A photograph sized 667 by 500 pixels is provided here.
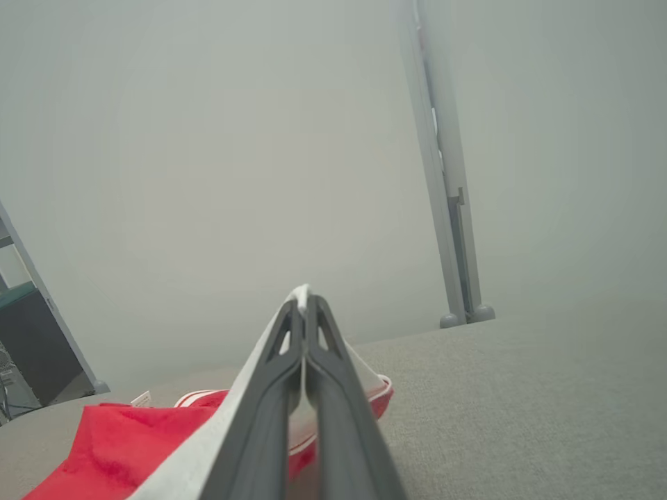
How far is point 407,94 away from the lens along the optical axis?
619 millimetres

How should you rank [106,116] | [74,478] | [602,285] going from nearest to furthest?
[74,478] < [106,116] < [602,285]

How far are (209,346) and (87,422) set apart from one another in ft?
1.451

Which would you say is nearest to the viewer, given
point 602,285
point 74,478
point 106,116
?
point 74,478

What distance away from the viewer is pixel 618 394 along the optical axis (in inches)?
11.81

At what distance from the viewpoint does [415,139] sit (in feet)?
2.121

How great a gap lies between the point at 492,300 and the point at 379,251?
0.258 m

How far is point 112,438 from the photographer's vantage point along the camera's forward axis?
1.015ft

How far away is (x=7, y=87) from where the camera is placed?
0.586 meters

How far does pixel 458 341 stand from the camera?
16.78 inches

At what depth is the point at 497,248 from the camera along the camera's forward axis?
716mm

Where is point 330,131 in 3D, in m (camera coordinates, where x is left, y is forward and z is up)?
(0.006, 0.636, 0.220)

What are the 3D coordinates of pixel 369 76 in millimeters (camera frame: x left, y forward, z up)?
(-63, 607, 306)

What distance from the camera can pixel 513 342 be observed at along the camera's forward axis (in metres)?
0.402

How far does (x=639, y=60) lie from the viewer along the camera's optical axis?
1.999ft

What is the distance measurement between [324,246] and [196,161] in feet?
0.995

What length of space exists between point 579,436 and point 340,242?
491 mm

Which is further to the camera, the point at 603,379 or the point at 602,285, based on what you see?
the point at 602,285

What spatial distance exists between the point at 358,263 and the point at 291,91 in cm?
35.5

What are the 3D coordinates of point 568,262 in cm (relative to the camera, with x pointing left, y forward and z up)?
(-46.8, 72.4, -2.4)

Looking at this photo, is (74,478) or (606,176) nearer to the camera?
(74,478)

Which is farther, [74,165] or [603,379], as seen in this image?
[74,165]

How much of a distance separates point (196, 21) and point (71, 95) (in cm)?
28.3
